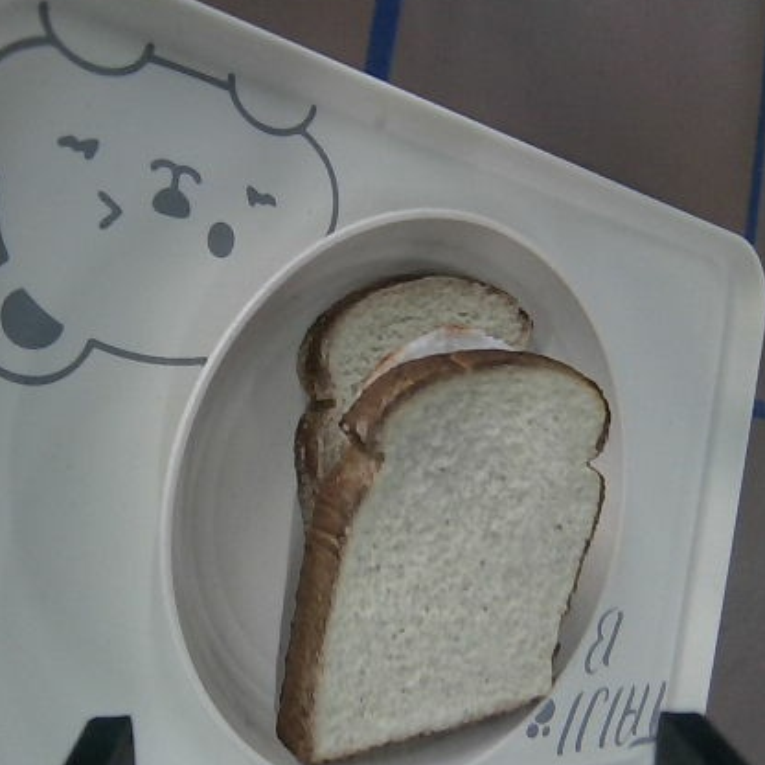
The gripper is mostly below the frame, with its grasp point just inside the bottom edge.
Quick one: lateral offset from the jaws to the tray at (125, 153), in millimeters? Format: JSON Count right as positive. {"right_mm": -68}
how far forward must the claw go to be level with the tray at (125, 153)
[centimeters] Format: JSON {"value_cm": 9.3}
